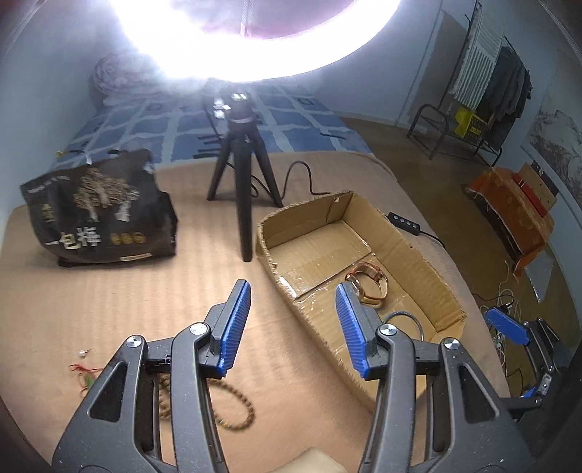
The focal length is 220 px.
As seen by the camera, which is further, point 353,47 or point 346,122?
point 346,122

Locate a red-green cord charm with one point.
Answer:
[86,375]

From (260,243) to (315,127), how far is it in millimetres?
516

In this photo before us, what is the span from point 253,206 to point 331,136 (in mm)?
376

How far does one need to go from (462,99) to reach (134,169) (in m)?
2.059

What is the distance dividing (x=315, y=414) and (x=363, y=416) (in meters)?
0.058

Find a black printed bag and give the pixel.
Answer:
(98, 211)

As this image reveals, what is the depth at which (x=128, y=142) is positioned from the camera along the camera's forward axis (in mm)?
439

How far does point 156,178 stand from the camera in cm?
36.3

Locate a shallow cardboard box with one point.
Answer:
[433,266]

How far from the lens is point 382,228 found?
0.304 m

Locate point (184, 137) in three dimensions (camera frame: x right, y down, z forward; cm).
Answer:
(-27.2, -23.3, 48.7)

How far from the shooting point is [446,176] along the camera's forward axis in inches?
52.83

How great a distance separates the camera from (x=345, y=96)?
1.466 metres

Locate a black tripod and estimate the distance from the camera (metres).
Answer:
(242, 175), 0.242 metres

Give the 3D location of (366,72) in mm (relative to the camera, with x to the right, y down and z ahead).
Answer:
(563, -1184, 1321)

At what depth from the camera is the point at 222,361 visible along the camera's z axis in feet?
0.224

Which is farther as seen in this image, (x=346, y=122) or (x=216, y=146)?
(x=346, y=122)

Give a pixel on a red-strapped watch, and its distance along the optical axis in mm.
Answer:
[371,282], 294 mm

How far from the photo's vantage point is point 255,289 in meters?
0.268

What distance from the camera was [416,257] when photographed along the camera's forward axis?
268 millimetres

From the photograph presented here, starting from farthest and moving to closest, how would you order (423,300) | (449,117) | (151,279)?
1. (449,117)
2. (423,300)
3. (151,279)
